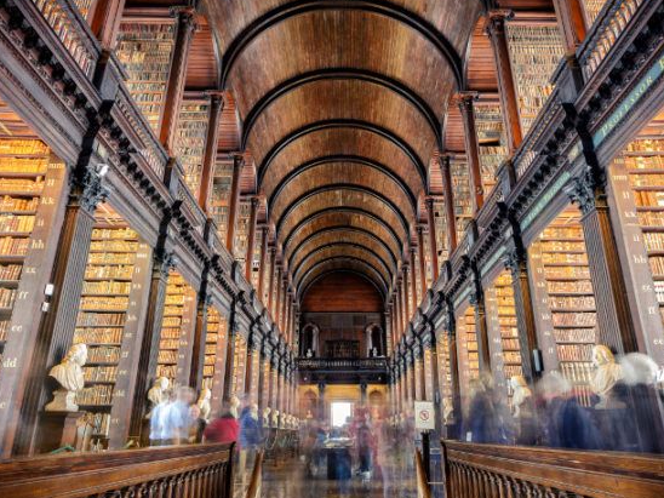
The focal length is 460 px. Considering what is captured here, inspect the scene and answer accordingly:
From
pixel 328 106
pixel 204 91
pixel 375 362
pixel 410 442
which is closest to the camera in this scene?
pixel 204 91

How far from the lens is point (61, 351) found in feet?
14.9

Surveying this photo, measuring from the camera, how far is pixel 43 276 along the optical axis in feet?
14.7

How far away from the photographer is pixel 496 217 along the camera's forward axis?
7.36m

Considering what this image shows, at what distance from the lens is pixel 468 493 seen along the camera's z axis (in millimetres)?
3473

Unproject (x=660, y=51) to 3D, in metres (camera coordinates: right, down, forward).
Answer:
(2.78, -1.67, 3.77)

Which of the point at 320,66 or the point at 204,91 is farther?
the point at 320,66

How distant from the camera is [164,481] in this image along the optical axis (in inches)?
107

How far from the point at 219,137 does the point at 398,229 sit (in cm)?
998

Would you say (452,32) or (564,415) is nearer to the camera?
(564,415)

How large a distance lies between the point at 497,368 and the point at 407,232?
11289 millimetres

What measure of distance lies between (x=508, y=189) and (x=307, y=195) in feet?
41.8

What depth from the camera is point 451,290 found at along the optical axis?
1041 centimetres

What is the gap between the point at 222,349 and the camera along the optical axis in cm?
1027

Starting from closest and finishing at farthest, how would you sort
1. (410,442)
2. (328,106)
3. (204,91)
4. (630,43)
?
(630,43) < (204,91) < (410,442) < (328,106)

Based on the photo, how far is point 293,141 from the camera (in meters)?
15.2

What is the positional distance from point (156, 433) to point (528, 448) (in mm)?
5294

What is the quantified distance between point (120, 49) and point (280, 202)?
976cm

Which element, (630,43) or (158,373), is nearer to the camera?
(630,43)

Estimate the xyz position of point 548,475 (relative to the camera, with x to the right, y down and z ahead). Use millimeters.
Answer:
(1028, 1076, 2093)

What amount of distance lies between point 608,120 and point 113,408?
672cm

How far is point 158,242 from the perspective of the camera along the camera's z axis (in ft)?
22.9

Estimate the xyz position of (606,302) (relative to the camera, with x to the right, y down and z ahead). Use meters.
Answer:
(2.75, 0.53, 4.42)
